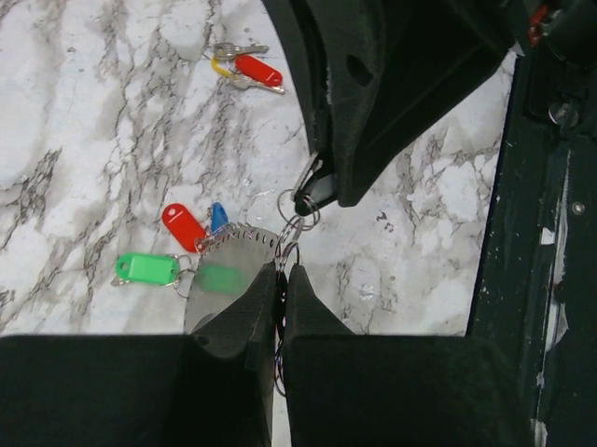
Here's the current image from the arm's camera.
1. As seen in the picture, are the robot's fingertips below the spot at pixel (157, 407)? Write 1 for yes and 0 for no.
0.
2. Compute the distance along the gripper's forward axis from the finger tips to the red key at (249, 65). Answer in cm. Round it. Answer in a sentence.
The axial distance from the jaws to the red key at (249, 65) is 26 cm.
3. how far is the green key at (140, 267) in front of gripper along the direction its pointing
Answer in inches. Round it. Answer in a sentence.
Depth-wise, along the approach, the green key at (140, 267) lies in front of the fingers by 3 in.
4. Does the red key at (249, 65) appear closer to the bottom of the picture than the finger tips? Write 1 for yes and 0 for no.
0.
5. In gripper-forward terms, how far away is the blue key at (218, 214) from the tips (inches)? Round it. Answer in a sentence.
Counting only the direction the gripper points, the blue key at (218, 214) is ahead of the jaw tips by 5 in.
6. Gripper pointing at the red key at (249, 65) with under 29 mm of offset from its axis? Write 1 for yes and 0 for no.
0
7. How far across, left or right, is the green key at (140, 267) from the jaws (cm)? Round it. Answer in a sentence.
The lateral offset of the green key at (140, 267) from the gripper fingertips is 12 cm to the left.
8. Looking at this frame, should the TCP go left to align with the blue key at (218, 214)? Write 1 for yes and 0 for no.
1
